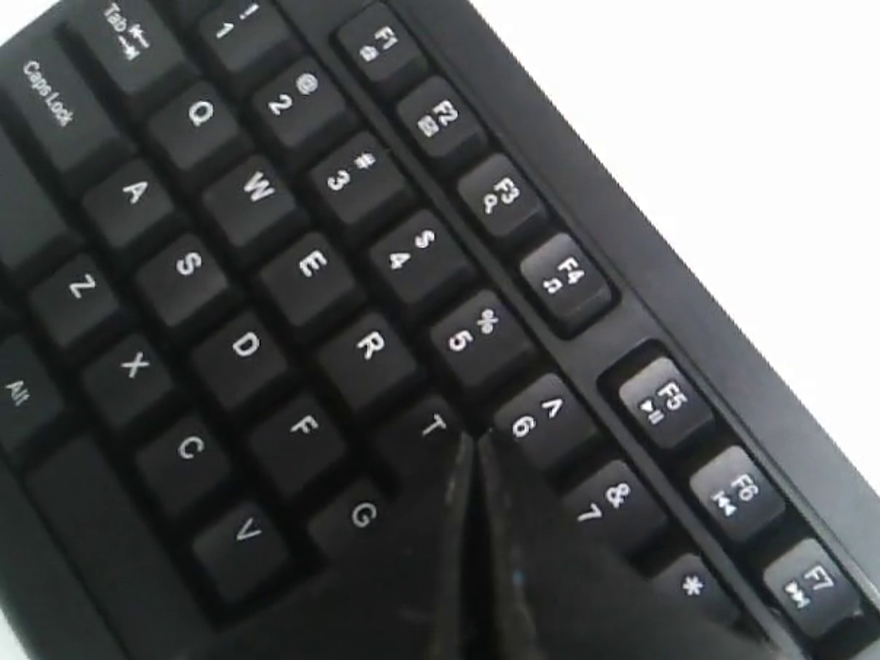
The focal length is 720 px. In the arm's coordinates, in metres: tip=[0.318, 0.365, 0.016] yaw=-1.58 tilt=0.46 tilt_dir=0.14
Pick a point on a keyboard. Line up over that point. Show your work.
Keyboard: pixel (312, 244)
Where the gripper would land: (476, 515)
Gap right in the image ~ -0.031 m
Gap up in the image ~ 0.049 m
Image right, in the arm's axes = (cos(yaw), sin(yaw)) = (cos(-1.58), sin(-1.58)) = (-0.009, -1.000)
Image up, in the arm's axes = (-sin(yaw), cos(yaw)) = (1.000, -0.009)
Move = gap right * image right + gap up * image up = -0.031 * (-0.009, -1.000) + 0.049 * (1.000, -0.009) = (0.049, 0.031) m
Goal = tip + move = (0.318, 0.365) + (0.049, 0.031) = (0.367, 0.396) m
Distance to move = sqrt(0.049**2 + 0.031**2) = 0.058 m
Lined up to begin with (within 0.02 m)? 0.058 >= 0.02, so no
